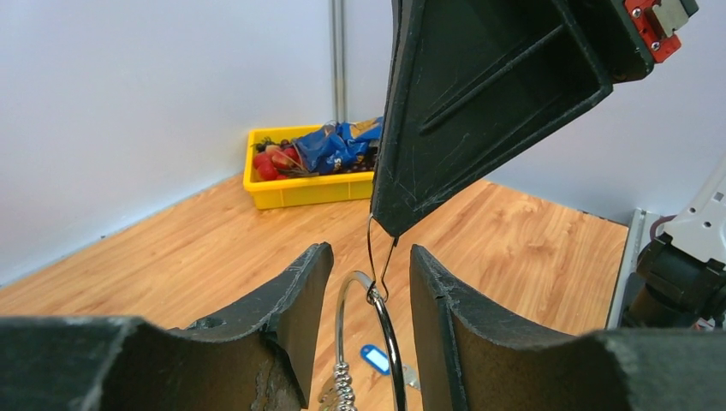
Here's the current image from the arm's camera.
**Question:** For the spot at (x=226, y=229) and the spot at (x=88, y=285), whose distance to the camera is larger?
**Answer:** The spot at (x=226, y=229).

**Question:** So how far away from us is the spot at (x=665, y=29) in this picture?
**Answer:** 9.2 cm.

**Question:** Which is closer: the spot at (x=291, y=344), the spot at (x=574, y=284)?
**Answer:** The spot at (x=291, y=344).

